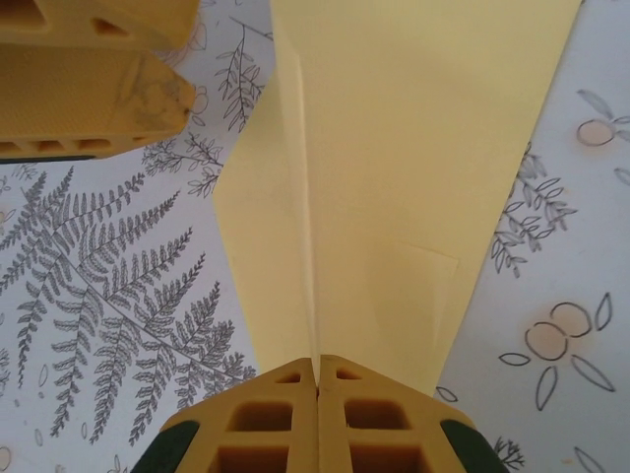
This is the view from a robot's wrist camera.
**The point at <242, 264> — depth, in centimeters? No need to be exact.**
I'd estimate 14cm.

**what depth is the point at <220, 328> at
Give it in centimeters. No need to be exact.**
It's about 13cm away.

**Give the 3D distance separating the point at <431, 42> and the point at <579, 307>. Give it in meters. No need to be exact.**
0.09m or so.

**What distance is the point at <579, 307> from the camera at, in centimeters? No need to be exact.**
It's roughly 10cm from the lens.

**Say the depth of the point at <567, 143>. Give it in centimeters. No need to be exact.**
The depth is 11cm.

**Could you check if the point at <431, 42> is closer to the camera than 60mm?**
No.

